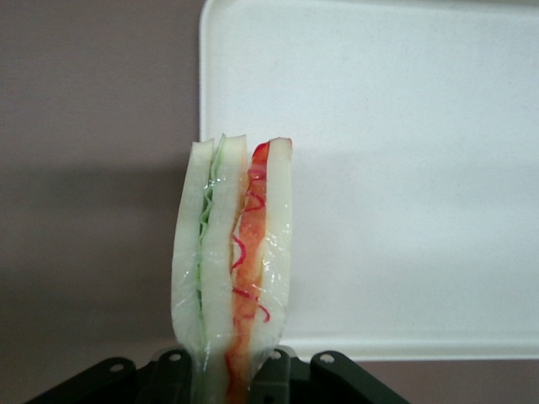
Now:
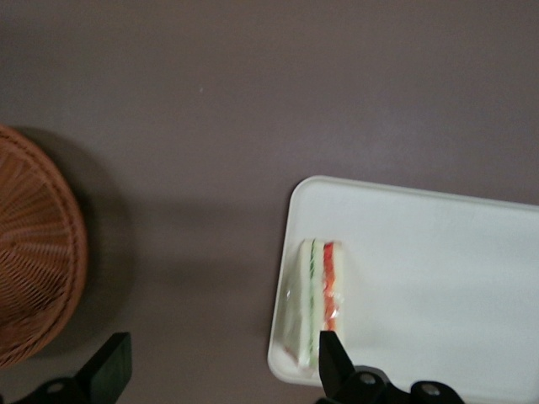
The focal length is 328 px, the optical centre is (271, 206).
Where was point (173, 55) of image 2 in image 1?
out of view
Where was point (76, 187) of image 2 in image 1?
out of view
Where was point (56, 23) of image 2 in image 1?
out of view
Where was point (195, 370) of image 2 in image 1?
[80, 365]
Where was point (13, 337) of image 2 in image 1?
out of view
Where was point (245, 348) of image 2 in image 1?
[158, 319]
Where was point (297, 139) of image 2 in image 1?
out of view
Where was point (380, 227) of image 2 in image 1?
[372, 83]
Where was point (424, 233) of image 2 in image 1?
[450, 88]
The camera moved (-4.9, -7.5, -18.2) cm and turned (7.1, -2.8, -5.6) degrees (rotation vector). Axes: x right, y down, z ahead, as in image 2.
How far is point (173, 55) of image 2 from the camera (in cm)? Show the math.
In image 1: out of view, so can't triangulate
Depth by eye ≈ 39.2 cm
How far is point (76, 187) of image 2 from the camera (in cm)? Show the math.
In image 1: out of view, so can't triangulate
Depth by eye ≈ 40.3 cm
